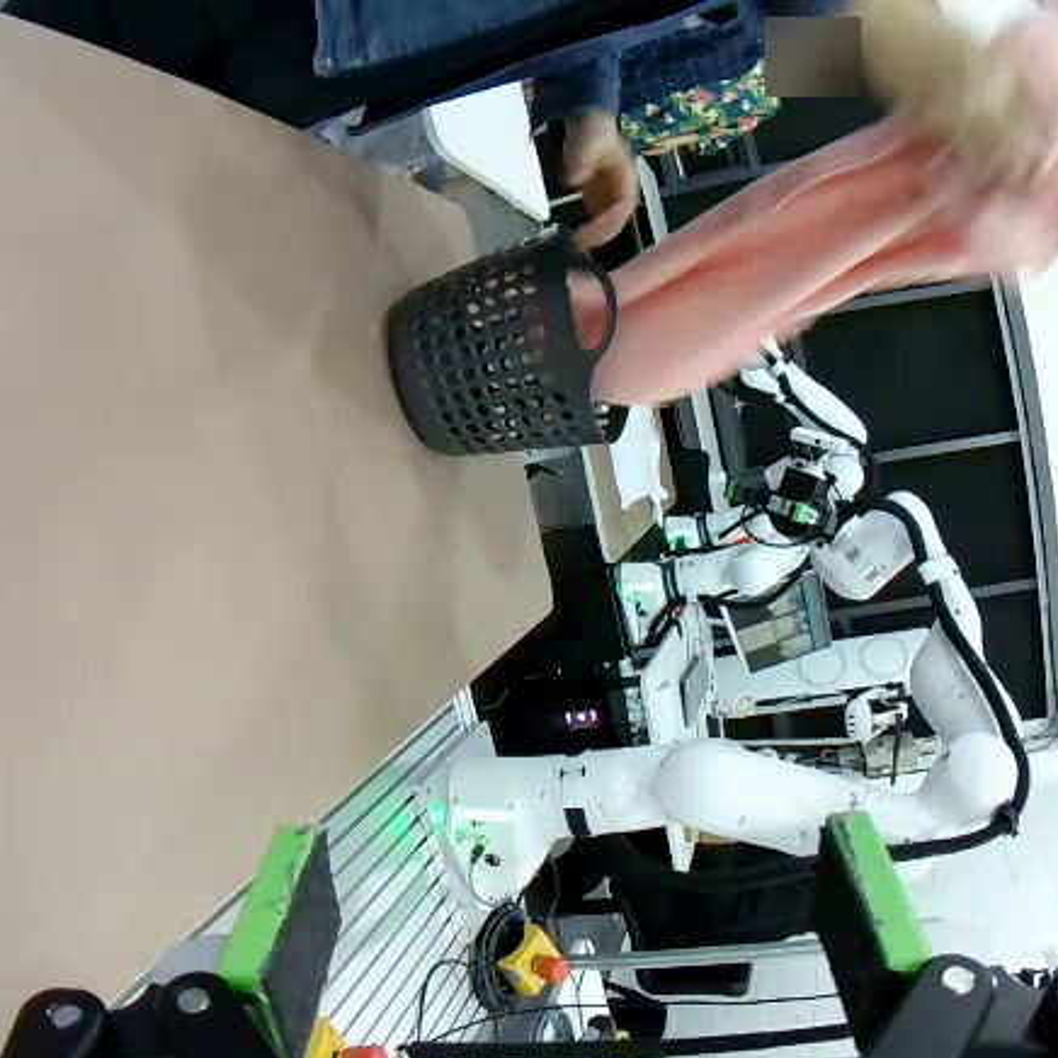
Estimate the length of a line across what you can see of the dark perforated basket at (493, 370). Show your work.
Actual size ≈ 20.2 cm
Edges: (495, 253), (512, 449)
Apparent size = √((512 − 495)² + (449 − 253)²) = 197 px
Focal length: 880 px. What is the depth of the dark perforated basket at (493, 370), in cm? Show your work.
Depth = focal length × actual size ÷ apparent size = 880 × 20.2 ÷ 197 = 90.2 cm
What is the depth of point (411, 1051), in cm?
83.1
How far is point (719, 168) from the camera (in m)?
4.171
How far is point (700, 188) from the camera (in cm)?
423.8
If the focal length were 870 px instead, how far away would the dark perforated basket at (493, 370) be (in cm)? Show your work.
Depth = focal length × actual size ÷ apparent size = 870 × 20.2 ÷ 197 = 89.2 cm
